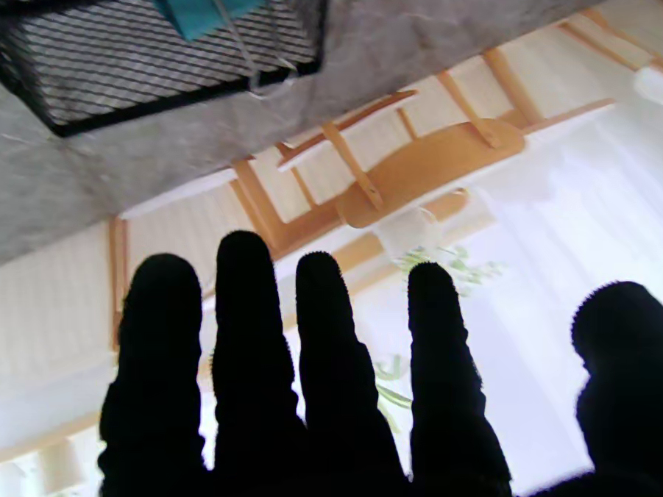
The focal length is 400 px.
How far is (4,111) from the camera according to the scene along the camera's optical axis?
0.25 meters

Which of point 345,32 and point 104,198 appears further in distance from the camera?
point 104,198

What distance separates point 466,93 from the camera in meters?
0.38

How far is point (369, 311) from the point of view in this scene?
12.76 inches

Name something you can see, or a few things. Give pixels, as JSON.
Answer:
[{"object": "mesh tray", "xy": [128, 68]}]

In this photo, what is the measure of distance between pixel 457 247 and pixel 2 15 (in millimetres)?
288

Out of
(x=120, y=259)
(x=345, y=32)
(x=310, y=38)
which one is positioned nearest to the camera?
(x=310, y=38)

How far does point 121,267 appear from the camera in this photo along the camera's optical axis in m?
0.40

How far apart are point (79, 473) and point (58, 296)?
155mm

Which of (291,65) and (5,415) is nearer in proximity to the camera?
(291,65)

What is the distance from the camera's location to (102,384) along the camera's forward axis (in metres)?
0.36

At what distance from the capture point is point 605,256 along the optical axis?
0.29 meters

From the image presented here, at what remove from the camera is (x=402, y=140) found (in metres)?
0.37

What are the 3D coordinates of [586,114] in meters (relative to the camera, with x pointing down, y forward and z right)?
(-0.122, 0.344, 0.232)

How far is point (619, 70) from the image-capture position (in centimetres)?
36.0

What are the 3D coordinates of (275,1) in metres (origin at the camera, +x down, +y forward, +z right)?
(-0.084, 0.138, -0.018)

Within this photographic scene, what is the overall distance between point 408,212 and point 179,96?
0.737 feet

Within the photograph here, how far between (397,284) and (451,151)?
13.3 centimetres
